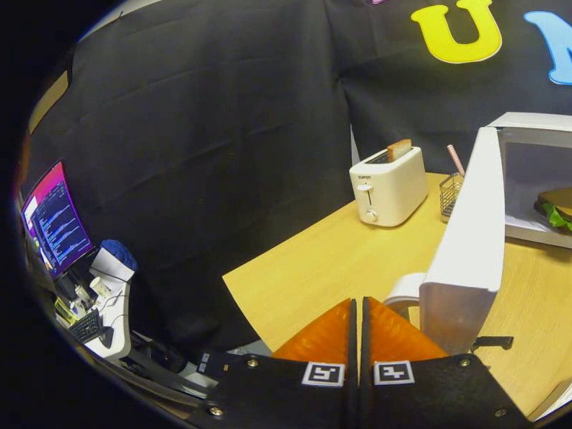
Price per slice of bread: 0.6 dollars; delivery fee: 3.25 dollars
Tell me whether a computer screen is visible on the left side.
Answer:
Yes, it is.
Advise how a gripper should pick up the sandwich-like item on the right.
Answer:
Grip it gently from the sides so that its layers stay together.
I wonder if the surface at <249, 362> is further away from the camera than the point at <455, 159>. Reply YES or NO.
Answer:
NO
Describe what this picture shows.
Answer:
A gripper with orange fingers reaches over a wooden table holding a white toaster and an open white box with a burger inside, with black cloth behind and a desk with a screen at the left.
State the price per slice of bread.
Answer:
The price per slice of bread is 0.6 dollars.
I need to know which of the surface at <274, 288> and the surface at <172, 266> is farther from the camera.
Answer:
the surface at <172, 266>
